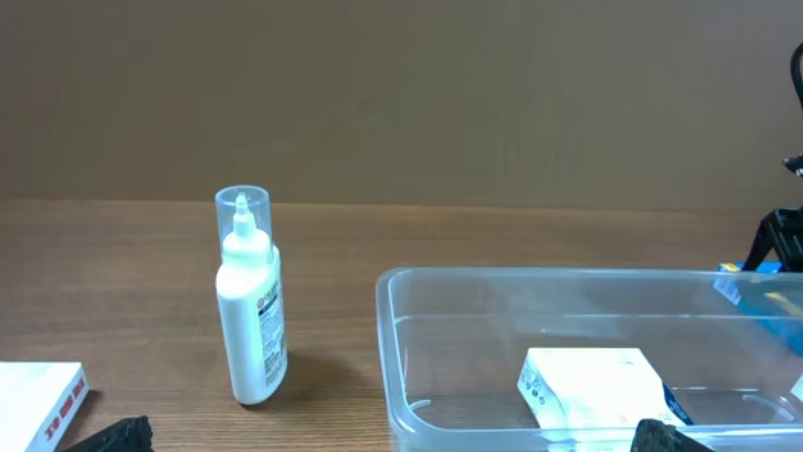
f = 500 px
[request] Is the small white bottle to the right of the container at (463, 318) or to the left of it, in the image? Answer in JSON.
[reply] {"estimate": "left"}
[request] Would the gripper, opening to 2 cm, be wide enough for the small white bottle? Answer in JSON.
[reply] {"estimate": false}
